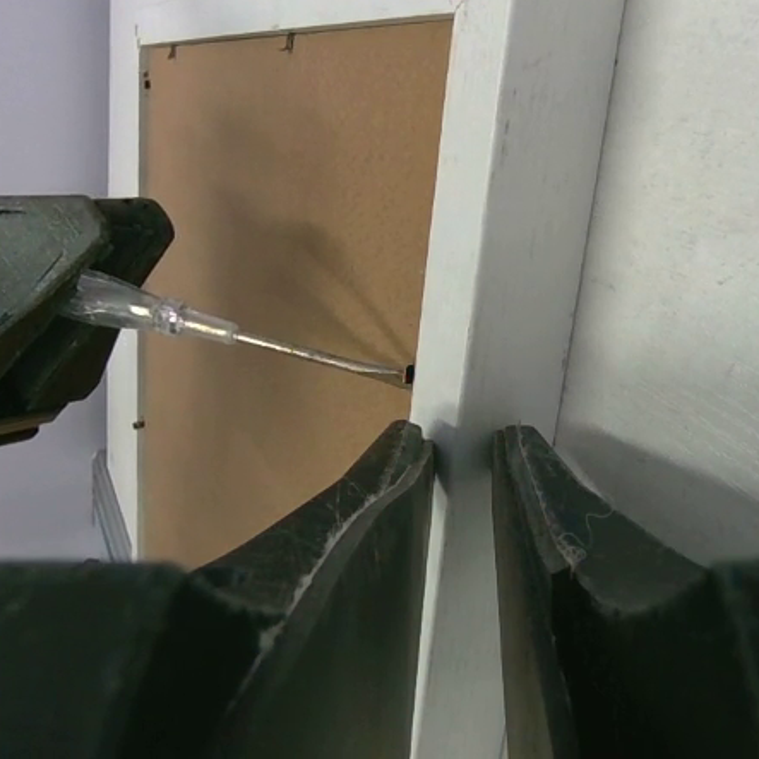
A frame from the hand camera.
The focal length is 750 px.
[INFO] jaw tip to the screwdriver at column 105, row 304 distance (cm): 10.4
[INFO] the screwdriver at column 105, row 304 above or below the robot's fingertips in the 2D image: above
